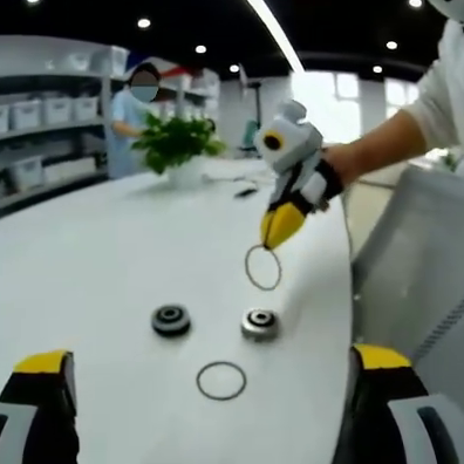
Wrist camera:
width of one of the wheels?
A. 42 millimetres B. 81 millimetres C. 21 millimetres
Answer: A
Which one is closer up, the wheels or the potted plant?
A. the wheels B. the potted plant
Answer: A
